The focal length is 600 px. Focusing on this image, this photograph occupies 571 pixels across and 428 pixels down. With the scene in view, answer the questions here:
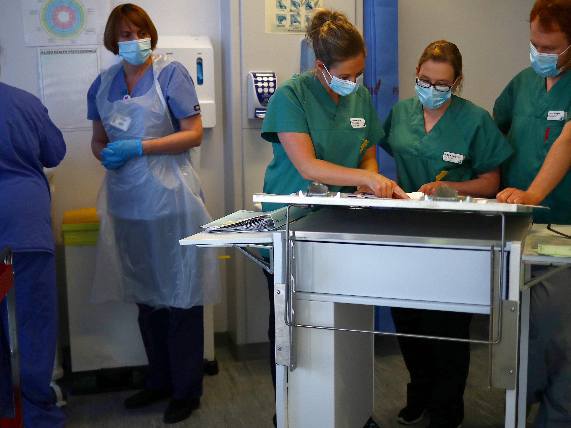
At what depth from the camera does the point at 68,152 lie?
285cm

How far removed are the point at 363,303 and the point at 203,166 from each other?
1636 millimetres

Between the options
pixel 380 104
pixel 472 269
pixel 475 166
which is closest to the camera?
pixel 472 269

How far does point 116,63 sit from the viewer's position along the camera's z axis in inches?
100

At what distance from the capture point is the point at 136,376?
2643 mm

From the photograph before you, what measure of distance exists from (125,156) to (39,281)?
0.55 m

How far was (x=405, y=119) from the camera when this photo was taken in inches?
83.2

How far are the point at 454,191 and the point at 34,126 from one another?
1554mm

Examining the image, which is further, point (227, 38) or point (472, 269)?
point (227, 38)

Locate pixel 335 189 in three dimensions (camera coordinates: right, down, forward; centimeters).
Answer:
(17, -8, 201)

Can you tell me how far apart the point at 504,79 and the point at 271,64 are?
1.43 metres

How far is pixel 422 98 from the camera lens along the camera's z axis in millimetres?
1987

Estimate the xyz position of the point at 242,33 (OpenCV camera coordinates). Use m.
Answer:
(-0.19, -0.82, 2.70)

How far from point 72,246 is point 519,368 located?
183 centimetres

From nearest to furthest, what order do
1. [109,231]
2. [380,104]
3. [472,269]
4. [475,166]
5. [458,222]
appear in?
[472,269] → [458,222] → [475,166] → [109,231] → [380,104]

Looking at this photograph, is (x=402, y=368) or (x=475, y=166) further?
(x=402, y=368)

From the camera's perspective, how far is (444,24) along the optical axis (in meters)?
3.20

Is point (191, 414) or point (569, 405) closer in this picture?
point (569, 405)

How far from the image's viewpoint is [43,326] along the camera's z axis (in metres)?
2.23

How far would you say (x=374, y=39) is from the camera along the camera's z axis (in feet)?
9.21

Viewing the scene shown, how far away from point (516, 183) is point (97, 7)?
6.68 feet

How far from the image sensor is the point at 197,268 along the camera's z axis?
7.81ft

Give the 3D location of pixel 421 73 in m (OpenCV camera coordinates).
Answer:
(0.46, -0.47, 1.98)
